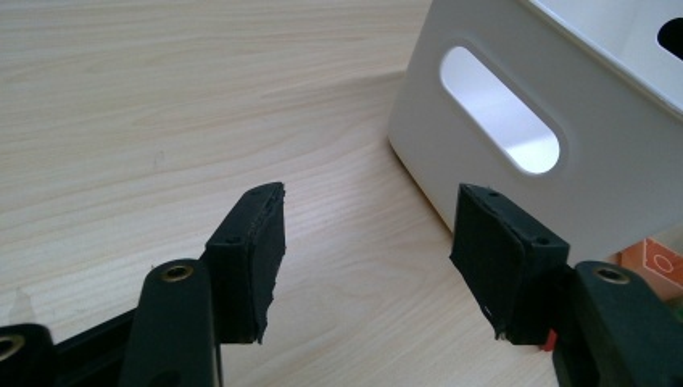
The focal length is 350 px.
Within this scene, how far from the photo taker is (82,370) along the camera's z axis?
6.1 cm

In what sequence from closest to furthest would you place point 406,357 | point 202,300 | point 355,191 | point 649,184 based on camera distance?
point 202,300 → point 649,184 → point 406,357 → point 355,191

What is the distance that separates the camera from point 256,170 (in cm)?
25.0

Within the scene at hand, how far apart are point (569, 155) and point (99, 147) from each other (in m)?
0.277

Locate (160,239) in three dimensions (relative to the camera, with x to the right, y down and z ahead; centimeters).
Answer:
(-10.8, 2.7, 20.7)

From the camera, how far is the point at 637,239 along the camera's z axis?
155 millimetres

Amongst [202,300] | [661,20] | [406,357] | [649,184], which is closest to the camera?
[202,300]

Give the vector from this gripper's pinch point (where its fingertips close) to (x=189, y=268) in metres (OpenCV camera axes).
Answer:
(-0.040, 0.008, -0.043)

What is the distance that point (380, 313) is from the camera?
20.8 centimetres

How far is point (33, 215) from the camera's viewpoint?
0.200 m

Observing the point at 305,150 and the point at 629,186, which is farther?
the point at 305,150

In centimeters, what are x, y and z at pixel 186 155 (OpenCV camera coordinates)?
(-10.9, -2.7, 24.5)

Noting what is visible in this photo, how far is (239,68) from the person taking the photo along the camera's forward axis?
1.021ft

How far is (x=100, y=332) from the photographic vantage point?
0.208 ft

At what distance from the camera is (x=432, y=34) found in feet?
0.668

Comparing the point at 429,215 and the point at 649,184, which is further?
the point at 429,215

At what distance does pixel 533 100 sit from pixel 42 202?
0.273 m

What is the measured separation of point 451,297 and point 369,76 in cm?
22.1

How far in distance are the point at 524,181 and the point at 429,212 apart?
91 mm

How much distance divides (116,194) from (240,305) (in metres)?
0.188

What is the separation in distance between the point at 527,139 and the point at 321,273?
238mm

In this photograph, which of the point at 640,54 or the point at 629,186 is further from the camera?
the point at 640,54

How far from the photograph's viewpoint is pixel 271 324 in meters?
0.191

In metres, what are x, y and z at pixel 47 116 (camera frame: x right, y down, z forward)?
(-0.205, -0.053, 0.241)

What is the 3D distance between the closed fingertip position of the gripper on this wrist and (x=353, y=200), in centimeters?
13.8

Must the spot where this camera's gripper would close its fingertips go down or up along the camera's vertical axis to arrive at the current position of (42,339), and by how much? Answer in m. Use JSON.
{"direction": "down", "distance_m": 0.016}

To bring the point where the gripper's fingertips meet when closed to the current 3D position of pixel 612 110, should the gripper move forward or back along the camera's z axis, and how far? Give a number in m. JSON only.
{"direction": "forward", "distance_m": 0.018}
